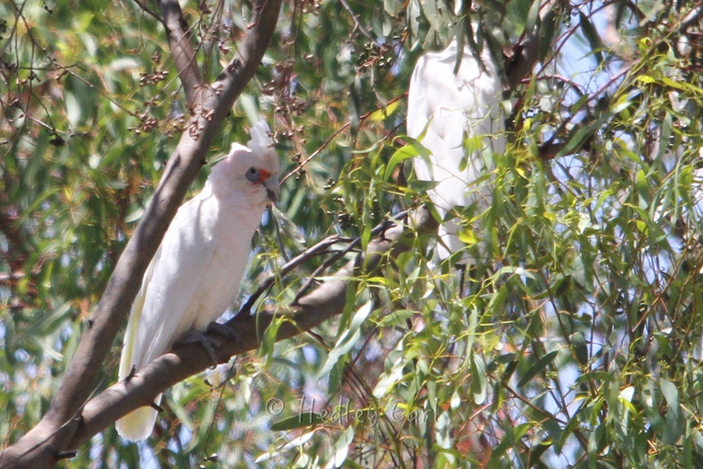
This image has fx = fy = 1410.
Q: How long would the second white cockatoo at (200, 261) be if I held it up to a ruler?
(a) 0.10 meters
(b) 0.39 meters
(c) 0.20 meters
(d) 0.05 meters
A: (b)
